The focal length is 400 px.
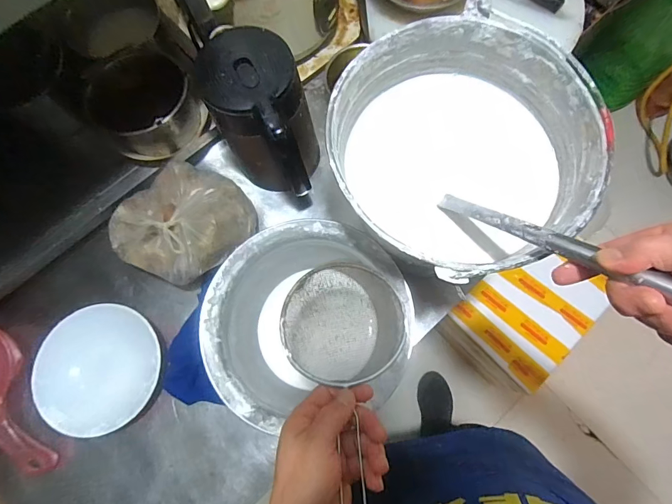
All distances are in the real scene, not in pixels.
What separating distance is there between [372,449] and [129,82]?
26.51 inches

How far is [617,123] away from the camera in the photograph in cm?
154.0

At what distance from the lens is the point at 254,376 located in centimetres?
58.3

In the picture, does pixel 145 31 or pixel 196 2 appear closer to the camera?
pixel 196 2

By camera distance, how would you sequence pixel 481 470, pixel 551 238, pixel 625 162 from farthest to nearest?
pixel 625 162, pixel 481 470, pixel 551 238

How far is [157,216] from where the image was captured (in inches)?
24.49

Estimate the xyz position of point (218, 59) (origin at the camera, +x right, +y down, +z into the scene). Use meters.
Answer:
(-0.150, -0.247, 0.515)

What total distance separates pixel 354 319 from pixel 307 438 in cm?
14.6

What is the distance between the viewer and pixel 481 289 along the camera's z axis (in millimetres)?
1094

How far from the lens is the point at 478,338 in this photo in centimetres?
107.4

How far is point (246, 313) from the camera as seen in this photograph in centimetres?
61.3

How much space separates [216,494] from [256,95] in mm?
572

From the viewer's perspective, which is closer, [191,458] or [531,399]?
[191,458]

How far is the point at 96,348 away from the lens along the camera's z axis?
63.6 centimetres

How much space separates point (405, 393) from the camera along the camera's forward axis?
4.352ft

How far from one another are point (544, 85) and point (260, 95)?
1.169ft

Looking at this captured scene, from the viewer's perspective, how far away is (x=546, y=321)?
1089 millimetres

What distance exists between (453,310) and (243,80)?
806 millimetres

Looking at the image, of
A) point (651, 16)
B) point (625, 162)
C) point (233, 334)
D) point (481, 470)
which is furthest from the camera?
point (625, 162)

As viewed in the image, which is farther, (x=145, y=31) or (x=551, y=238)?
(x=145, y=31)

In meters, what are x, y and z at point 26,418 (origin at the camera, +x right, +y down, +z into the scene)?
(-0.456, 0.245, 0.621)

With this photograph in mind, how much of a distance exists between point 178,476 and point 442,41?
2.351 ft

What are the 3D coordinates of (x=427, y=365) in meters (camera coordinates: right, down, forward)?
(0.308, 0.379, 1.325)
